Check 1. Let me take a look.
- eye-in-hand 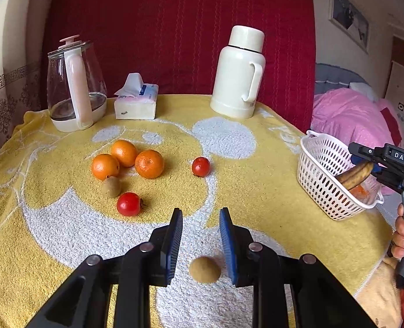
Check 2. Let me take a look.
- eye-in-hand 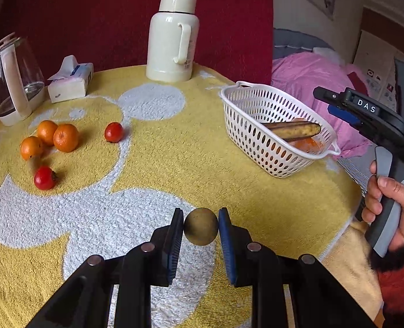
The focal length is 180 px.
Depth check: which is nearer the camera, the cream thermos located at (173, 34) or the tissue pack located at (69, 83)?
The tissue pack.
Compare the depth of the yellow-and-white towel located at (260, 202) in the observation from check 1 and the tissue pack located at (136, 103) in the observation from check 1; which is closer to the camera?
The yellow-and-white towel is closer.
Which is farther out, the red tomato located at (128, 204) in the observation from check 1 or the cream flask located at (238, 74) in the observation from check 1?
The cream flask, by depth.
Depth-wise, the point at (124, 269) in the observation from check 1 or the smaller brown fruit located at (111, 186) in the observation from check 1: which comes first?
The point at (124, 269) in the observation from check 1.
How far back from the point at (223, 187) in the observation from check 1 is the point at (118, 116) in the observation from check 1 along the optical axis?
I'd say 0.109m.
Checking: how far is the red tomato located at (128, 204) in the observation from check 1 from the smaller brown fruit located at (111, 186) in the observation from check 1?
My estimate is 0.039m.
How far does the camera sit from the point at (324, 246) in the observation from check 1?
That's 0.184m.
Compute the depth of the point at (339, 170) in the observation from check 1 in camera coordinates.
The point at (339, 170) in the observation from check 1 sits about 0.295m away.
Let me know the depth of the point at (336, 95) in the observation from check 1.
Close to 1.185m.
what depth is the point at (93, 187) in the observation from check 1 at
It's 0.215m away.
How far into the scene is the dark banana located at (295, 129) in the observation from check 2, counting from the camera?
0.211m or so.
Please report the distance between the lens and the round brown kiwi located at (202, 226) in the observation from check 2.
Roughly 0.104m from the viewpoint.
